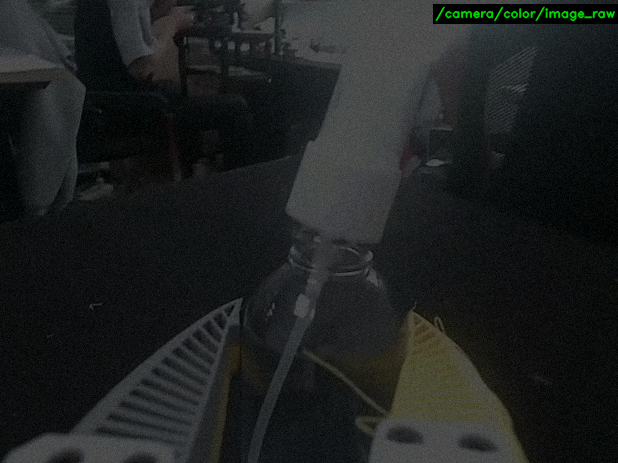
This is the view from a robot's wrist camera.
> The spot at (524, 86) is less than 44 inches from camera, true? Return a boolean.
True
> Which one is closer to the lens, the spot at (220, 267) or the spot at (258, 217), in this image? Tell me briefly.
The spot at (220, 267) sits closer.
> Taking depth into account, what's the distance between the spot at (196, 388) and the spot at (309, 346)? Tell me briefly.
Looks like 1.0 inches.
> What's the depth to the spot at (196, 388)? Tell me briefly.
Its depth is about 3.7 inches.
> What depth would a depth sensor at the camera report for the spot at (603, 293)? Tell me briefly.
It's 12.7 inches away.
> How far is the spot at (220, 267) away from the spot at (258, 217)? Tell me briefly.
3.7 inches or so.
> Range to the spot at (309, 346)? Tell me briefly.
The camera is 4.0 inches from the spot at (309, 346).
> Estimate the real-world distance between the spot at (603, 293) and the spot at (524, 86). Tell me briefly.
It's about 11.4 inches.
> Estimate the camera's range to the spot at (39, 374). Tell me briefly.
Looks like 8.5 inches.
